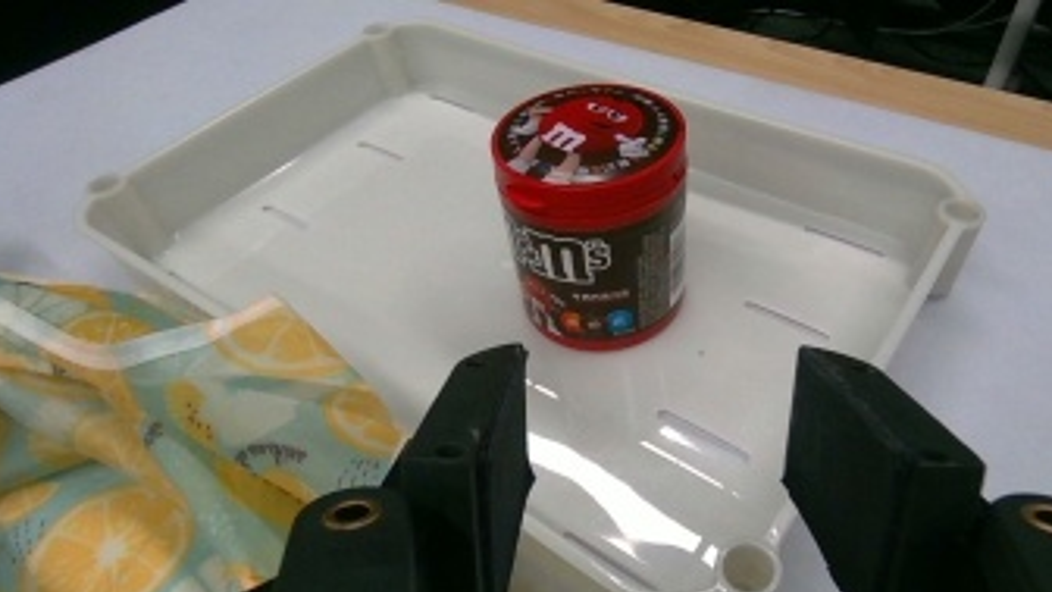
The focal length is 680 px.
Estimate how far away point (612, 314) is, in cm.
24.3
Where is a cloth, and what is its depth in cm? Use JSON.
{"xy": [139, 455], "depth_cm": 21.4}
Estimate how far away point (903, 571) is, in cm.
7.6
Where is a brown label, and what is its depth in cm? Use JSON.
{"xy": [599, 270], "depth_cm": 22.7}
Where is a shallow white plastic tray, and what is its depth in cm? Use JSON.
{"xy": [878, 296], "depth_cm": 26.7}
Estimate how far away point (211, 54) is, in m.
0.454
